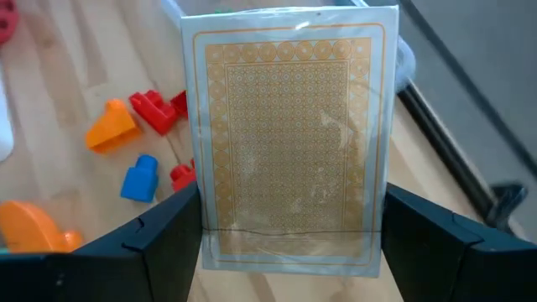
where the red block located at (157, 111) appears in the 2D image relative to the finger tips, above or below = above
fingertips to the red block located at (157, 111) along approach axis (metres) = 0.27
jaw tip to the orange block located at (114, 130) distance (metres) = 0.33
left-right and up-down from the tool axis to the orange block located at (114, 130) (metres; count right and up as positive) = [-0.21, -0.05]
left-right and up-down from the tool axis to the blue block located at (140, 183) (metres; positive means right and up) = [-0.17, -0.10]
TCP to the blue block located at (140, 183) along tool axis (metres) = 0.21
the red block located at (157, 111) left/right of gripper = left
